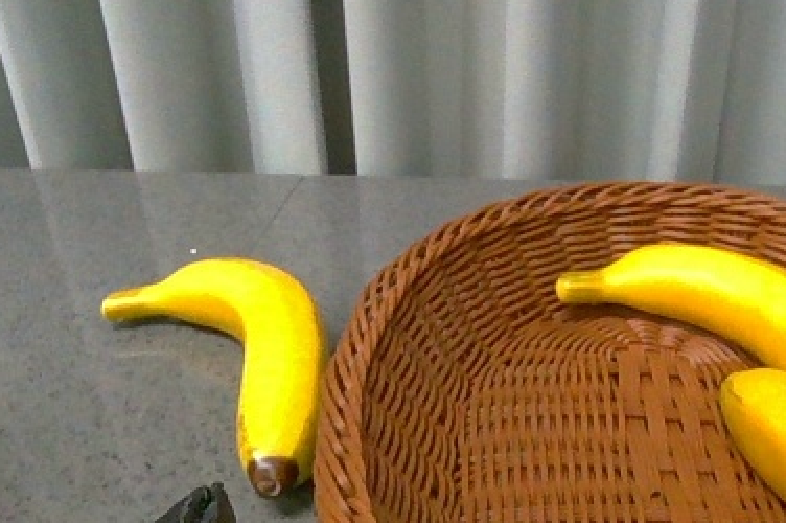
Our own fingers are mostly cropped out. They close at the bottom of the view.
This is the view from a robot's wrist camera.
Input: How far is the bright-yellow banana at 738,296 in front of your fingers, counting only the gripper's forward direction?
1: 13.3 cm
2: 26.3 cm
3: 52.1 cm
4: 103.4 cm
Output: 2
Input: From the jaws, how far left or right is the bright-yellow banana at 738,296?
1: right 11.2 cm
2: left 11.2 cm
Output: 1
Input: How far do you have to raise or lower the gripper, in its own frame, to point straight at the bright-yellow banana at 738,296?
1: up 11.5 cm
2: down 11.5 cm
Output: 2
